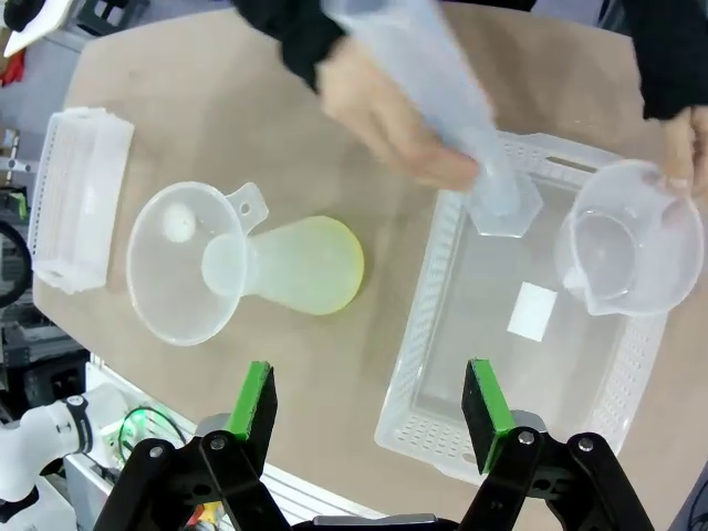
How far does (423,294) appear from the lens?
32.4 centimetres

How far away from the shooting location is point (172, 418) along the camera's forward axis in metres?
0.706

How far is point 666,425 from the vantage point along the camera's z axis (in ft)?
1.007

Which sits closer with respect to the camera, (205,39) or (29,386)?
(205,39)

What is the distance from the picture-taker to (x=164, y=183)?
518 millimetres

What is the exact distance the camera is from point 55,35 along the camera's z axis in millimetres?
1001

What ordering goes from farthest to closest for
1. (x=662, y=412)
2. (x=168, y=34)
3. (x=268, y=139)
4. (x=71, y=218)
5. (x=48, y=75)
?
1. (x=48, y=75)
2. (x=71, y=218)
3. (x=168, y=34)
4. (x=268, y=139)
5. (x=662, y=412)

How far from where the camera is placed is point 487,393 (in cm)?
11.6

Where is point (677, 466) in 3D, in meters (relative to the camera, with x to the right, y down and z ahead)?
(0.352, 0.213, 0.297)

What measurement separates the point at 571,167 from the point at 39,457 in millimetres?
912

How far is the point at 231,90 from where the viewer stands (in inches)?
18.73

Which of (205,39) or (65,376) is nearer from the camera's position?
(205,39)

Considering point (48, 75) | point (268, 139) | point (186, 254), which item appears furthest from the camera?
point (48, 75)

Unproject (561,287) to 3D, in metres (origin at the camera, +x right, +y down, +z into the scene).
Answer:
(0.197, 0.014, 0.351)

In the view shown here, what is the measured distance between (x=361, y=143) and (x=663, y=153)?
326 millimetres

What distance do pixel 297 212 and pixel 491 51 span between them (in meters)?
0.282

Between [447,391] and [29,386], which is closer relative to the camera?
[447,391]

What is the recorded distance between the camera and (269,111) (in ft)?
1.496

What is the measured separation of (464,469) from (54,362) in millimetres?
2197

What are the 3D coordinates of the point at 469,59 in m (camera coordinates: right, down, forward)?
(0.121, -0.229, 0.377)

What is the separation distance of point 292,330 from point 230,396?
0.445 feet

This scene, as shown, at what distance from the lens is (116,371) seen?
571mm

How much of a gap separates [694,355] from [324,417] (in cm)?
41.6
